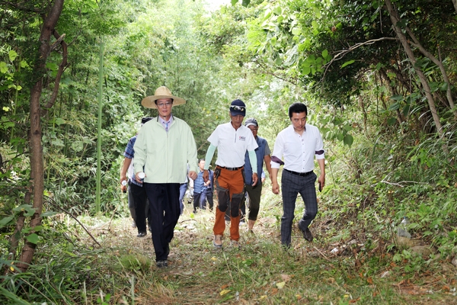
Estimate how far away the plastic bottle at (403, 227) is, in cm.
526.2
